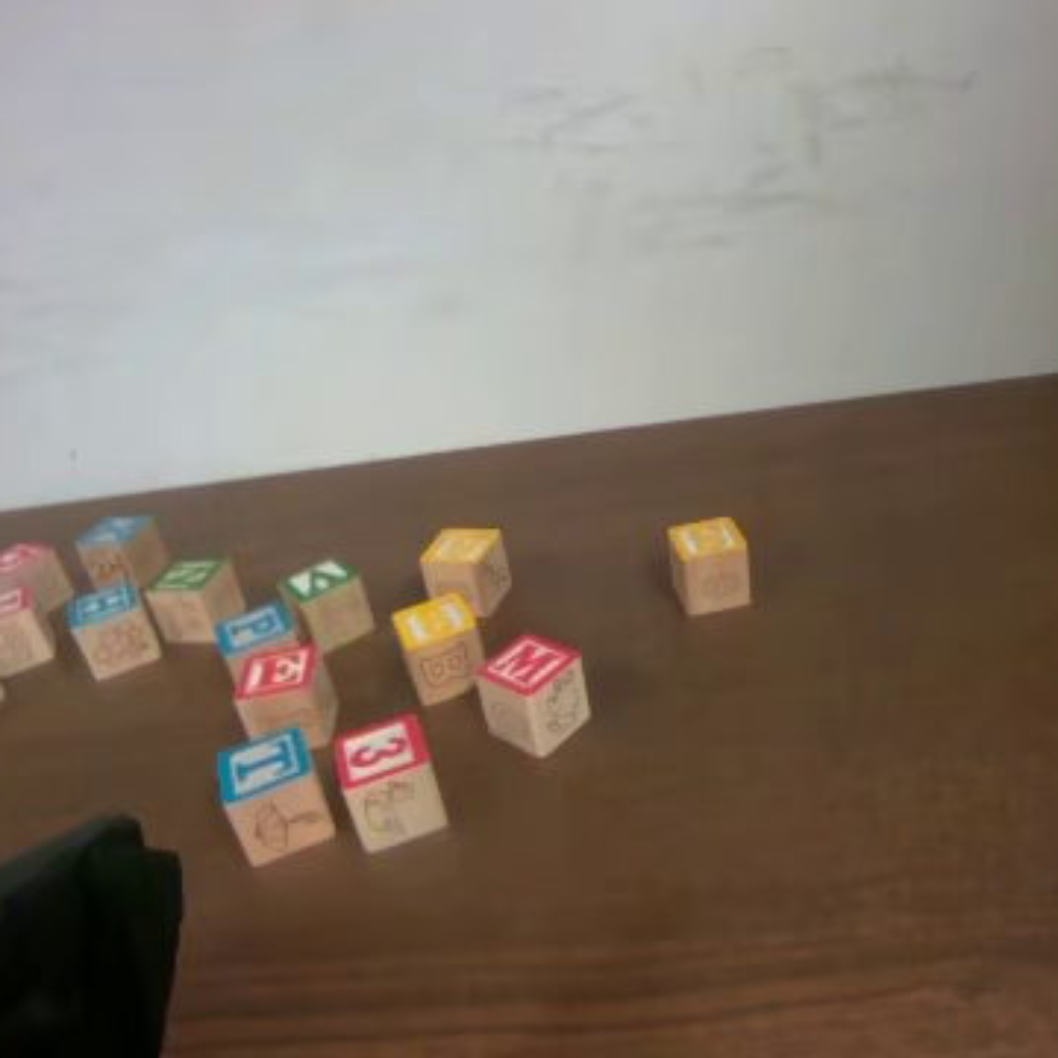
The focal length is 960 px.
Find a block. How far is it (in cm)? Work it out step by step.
Location: (271, 797)
Edges: (252, 743), (294, 850)
Size in the image = √((294 - 252)² + (850 - 743)²) = 115 px
Physical size ≈ 4.0 cm
Depth = focal length · physical size / size in the image = 960 · 4.0 / 115 = 33.4 cm
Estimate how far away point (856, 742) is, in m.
0.348
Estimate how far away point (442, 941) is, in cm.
29.4
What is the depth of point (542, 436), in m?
0.632
